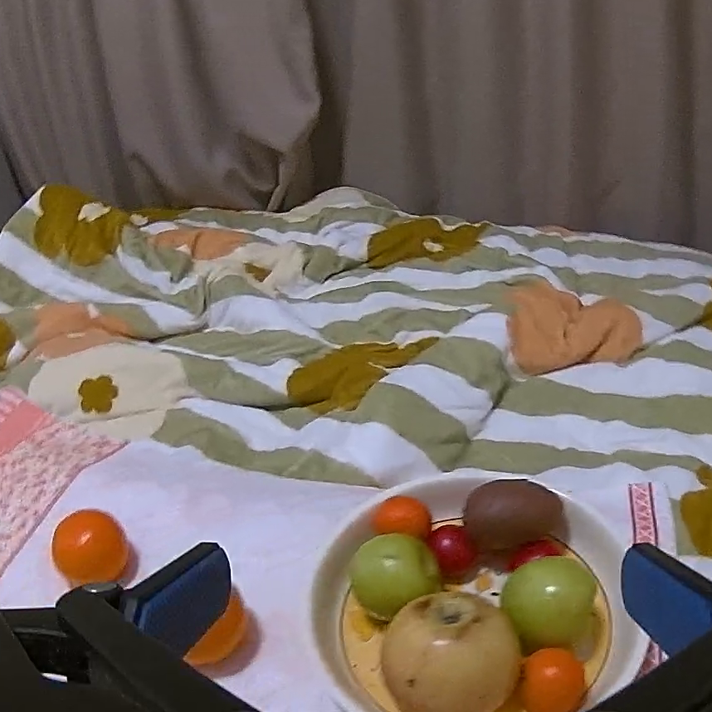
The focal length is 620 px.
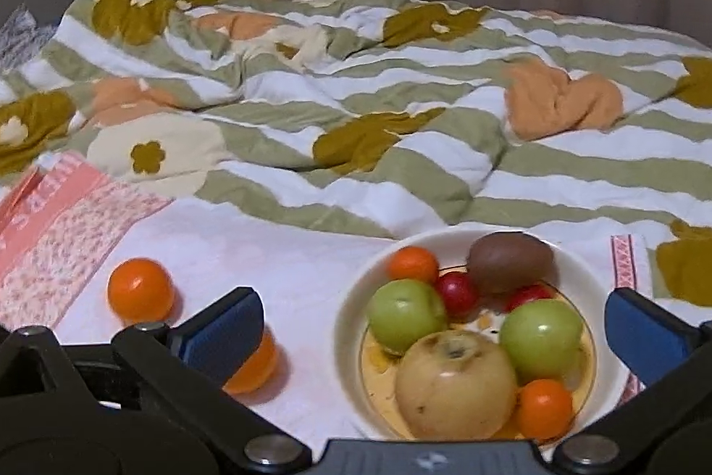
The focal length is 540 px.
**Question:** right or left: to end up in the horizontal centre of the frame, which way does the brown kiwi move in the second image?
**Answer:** left

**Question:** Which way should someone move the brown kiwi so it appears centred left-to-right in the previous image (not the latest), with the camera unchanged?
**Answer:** left

